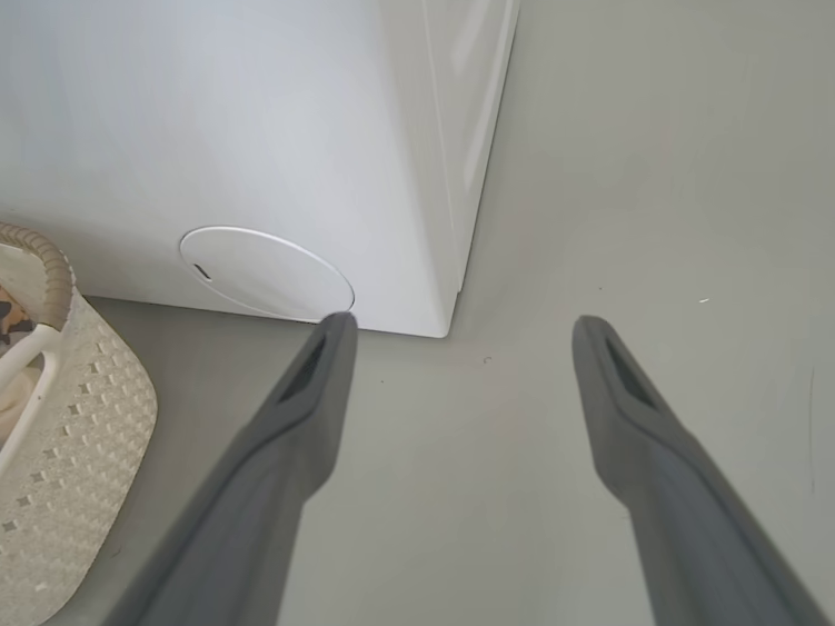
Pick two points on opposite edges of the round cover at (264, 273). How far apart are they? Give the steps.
Physical size: about 10.8 cm
Edges: (180, 242), (351, 306)
Size in the image = sqrt((351 - 180)^2 + (306 - 242)^2) = 183 px
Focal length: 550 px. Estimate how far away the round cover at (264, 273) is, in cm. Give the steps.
Depth = focal length * physical size / size in the image = 550 * 10.8 / 183 = 32.5 cm
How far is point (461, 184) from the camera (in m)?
0.36
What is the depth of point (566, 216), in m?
0.45
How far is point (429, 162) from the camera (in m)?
0.27
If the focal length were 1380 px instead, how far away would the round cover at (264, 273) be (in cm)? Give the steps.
Depth = focal length * physical size / size in the image = 1380 * 10.8 / 183 = 81.4 cm
